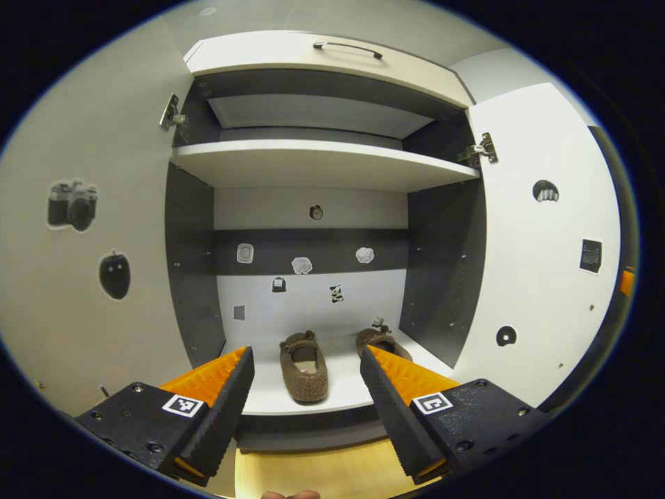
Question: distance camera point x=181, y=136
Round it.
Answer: 9 inches

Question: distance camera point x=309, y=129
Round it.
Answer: 20 inches

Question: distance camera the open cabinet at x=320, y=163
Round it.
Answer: 13 inches

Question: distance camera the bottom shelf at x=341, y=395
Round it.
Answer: 13 inches

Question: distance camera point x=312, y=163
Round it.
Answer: 13 inches

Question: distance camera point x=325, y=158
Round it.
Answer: 12 inches

